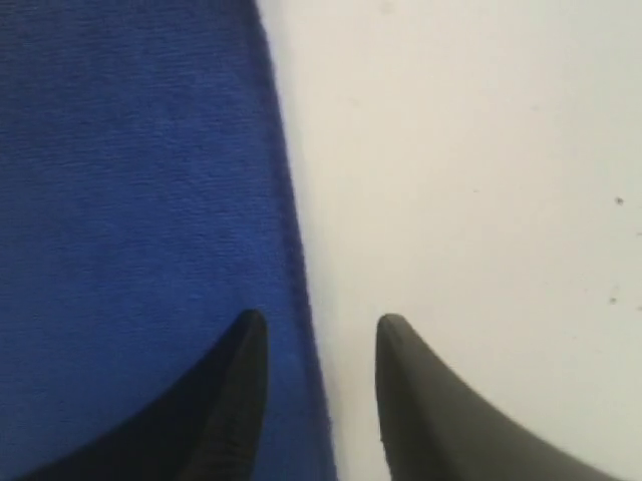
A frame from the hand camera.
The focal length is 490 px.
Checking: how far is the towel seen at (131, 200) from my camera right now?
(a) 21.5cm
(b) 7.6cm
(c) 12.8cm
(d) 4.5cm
c
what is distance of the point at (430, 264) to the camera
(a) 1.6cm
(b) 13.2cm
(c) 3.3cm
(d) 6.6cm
b
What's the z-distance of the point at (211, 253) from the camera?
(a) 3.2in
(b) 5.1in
b
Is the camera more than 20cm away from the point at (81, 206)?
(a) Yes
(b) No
b
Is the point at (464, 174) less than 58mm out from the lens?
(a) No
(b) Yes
a
